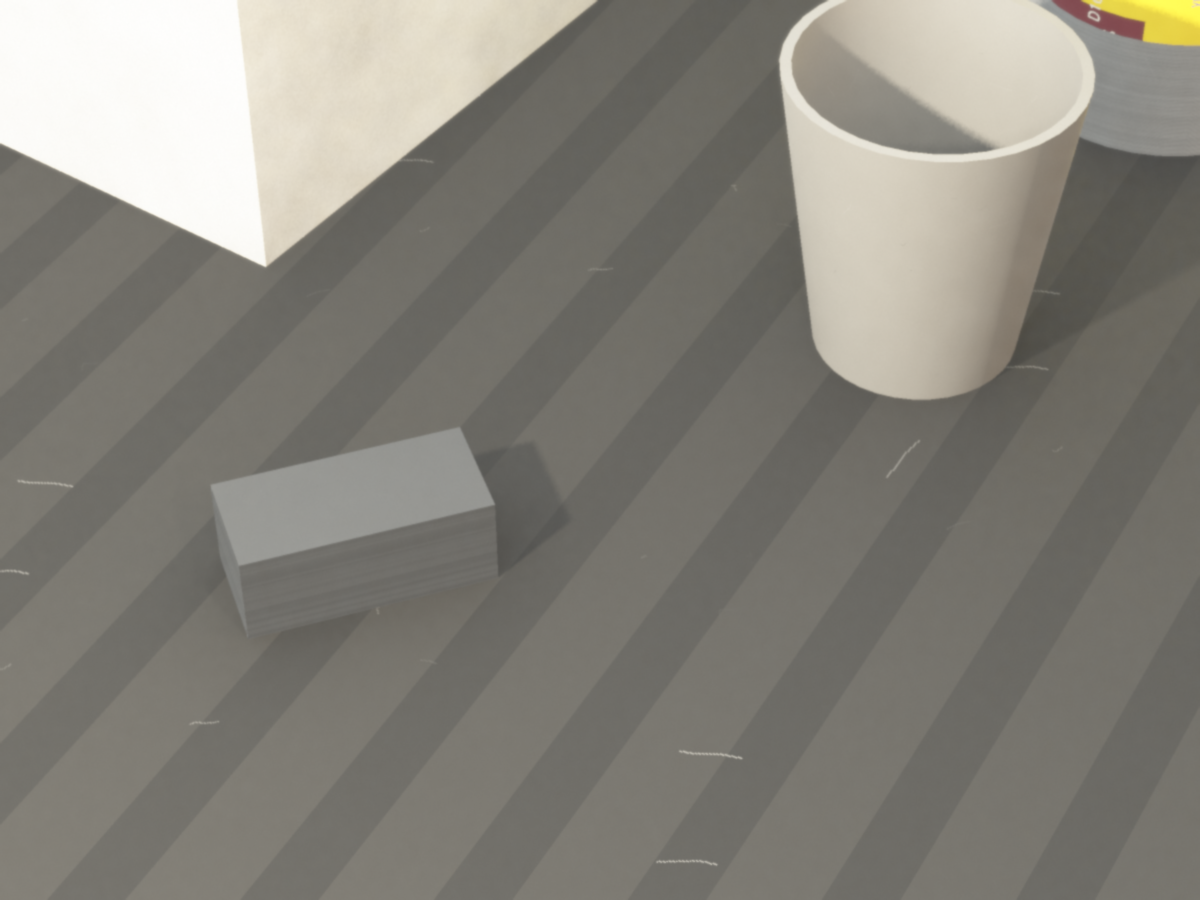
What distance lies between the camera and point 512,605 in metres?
0.729

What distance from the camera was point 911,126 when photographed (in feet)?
2.614

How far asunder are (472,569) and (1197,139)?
276 mm

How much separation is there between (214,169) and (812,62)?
0.175m

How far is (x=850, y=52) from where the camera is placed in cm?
77.7

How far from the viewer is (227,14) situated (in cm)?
77.4

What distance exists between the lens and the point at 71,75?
833 mm

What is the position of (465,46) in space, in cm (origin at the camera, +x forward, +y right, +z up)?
(87.3, -4.1, 12.2)

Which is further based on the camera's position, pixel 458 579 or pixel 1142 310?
pixel 1142 310

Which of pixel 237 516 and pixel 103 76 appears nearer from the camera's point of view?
pixel 237 516

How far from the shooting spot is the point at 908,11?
777 mm

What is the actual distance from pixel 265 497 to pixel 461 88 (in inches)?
8.07

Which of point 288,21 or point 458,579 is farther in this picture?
point 288,21

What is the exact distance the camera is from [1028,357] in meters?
0.798

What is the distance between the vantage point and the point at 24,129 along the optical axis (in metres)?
0.863

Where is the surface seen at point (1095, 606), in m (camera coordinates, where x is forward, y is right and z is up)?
(0.727, 0.125, -0.039)

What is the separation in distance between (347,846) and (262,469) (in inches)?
5.22

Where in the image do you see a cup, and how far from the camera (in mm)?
(922,223), 733 mm
